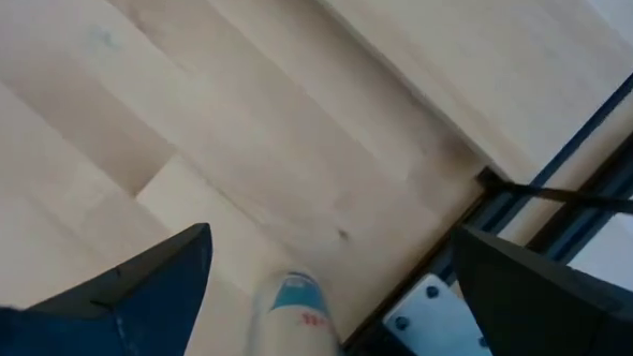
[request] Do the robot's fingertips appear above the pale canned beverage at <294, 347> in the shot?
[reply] Yes.
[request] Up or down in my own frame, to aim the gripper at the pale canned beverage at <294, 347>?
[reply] The gripper should go down.
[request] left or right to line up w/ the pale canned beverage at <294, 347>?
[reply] That's left.
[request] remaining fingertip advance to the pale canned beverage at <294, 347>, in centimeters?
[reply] 3.0 cm or so.
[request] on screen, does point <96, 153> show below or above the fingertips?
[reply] Point <96, 153> appears above the fingertips in the photo.
